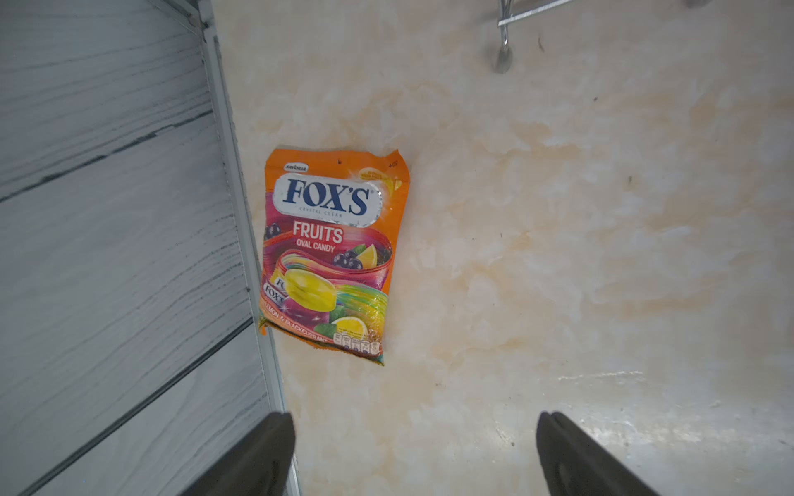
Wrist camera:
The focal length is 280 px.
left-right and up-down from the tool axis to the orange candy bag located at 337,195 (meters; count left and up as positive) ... +0.05, +0.03
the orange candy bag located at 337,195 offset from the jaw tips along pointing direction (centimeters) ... 16
